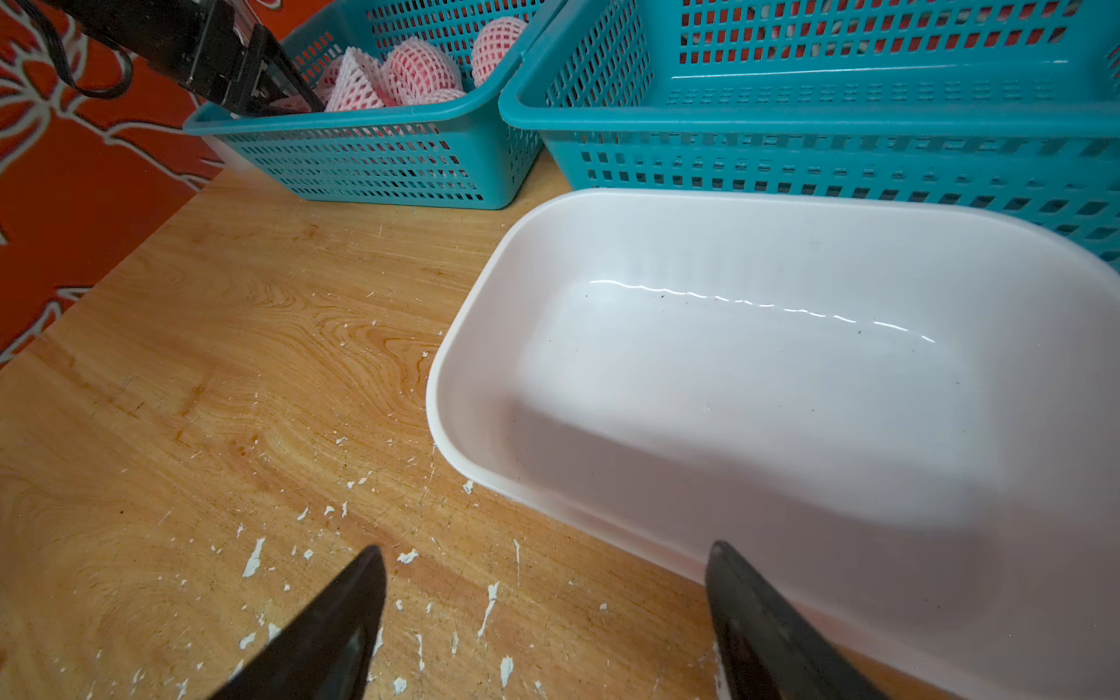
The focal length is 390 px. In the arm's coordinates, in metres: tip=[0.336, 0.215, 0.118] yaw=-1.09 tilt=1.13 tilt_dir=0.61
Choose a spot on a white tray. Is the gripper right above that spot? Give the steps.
White tray: pixel (826, 382)
Where the gripper would land: (608, 608)
Gap right in the picture ≈ 0.119 m
Gap up in the picture ≈ 0.089 m
Picture right, in the arm's axes = (cos(yaw), sin(yaw)) = (cos(-1.09), sin(-1.09)) = (0.462, -0.887)
Picture up, in the arm's axes = (-sin(yaw), cos(yaw)) = (0.887, 0.462)
Move = gap right · picture right + gap up · picture up = 0.119 · (0.462, -0.887) + 0.089 · (0.887, 0.462) = (0.134, -0.064) m
Goal = tip + move = (0.336, 0.215) + (0.134, -0.064) = (0.470, 0.151) m
Length of the move = √(0.134² + (-0.064)²) = 0.148 m
Lined up (within 0.02 m)? 0.148 ≥ 0.02, so no
